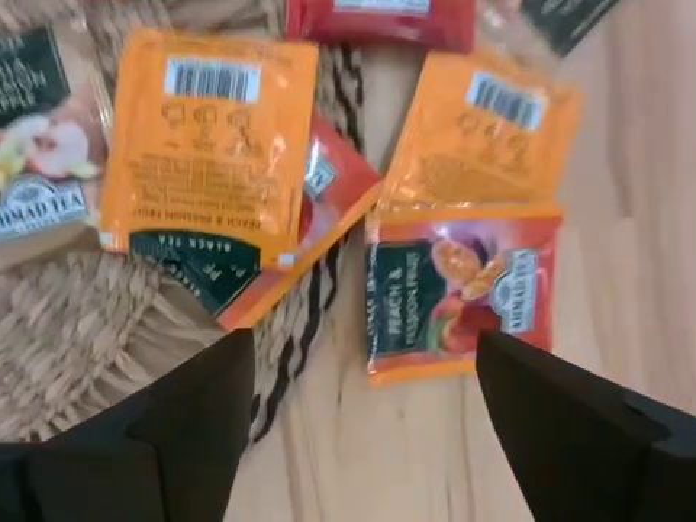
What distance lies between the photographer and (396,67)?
0.563ft

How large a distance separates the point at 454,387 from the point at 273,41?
0.146 metres

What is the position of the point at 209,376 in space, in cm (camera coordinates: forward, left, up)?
(7.8, 2.4, -2.0)

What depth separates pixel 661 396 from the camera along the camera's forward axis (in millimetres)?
200

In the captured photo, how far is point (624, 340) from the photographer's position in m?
0.196

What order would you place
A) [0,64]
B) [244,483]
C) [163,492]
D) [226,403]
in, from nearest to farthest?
[163,492] → [226,403] → [0,64] → [244,483]

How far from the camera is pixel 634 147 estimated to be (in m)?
0.190

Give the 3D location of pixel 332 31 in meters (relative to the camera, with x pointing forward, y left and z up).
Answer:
(0.164, 0.006, 0.080)

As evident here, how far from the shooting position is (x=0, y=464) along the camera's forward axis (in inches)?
1.35

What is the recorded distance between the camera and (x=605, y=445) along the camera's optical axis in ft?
0.221

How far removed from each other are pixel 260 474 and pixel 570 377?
0.446ft

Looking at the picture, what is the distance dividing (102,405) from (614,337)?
20.0 cm

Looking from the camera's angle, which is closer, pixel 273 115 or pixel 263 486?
pixel 273 115

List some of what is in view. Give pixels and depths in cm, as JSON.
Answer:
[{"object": "orange sachet", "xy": [463, 303], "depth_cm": 17.8}]

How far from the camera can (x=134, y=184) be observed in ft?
0.498

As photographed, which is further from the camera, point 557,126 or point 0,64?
point 557,126

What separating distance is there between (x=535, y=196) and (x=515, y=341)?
98mm

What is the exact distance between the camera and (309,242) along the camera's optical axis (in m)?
0.164
